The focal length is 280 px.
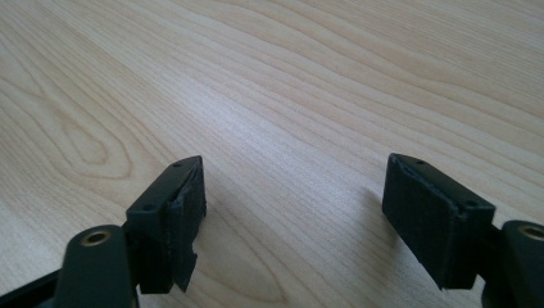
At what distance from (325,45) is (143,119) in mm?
101

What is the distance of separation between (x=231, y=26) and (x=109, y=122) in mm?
85

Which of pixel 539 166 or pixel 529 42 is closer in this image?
pixel 539 166

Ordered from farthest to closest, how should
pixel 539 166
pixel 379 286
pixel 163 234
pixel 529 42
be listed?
1. pixel 529 42
2. pixel 539 166
3. pixel 379 286
4. pixel 163 234

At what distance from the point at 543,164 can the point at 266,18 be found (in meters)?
0.151

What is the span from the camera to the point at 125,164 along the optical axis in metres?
0.117

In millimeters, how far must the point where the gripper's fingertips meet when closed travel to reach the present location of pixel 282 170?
5

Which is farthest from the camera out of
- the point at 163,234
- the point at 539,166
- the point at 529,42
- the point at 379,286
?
the point at 529,42

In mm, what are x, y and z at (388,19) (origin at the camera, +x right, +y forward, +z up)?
(68, 162, 78)

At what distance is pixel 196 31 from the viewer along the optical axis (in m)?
0.159

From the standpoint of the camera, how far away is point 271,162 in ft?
0.384

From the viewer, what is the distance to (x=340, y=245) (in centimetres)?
10.0

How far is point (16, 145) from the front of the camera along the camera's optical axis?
0.122 m

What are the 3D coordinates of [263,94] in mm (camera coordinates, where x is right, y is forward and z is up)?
(-4, 135, 29)

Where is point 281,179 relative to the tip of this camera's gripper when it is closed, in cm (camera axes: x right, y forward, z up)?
(-0.5, 0.1, -0.4)

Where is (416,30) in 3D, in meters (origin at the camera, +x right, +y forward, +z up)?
(0.082, 0.157, 0.070)

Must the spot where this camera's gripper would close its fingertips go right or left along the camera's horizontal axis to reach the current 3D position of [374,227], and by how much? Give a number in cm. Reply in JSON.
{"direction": "right", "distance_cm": 2.9}

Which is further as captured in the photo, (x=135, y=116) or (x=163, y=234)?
(x=135, y=116)

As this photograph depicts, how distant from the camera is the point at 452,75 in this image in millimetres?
140

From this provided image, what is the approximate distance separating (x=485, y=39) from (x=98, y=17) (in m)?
0.224

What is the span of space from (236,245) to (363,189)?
2.11 inches

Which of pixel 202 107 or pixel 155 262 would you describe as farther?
pixel 202 107

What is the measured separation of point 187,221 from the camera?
0.242ft

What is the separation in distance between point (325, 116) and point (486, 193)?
0.233 feet

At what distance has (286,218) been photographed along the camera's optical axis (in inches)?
4.15

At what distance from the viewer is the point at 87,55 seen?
15.0cm

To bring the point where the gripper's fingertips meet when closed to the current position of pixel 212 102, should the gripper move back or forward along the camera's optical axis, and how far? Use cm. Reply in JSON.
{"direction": "forward", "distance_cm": 2.0}
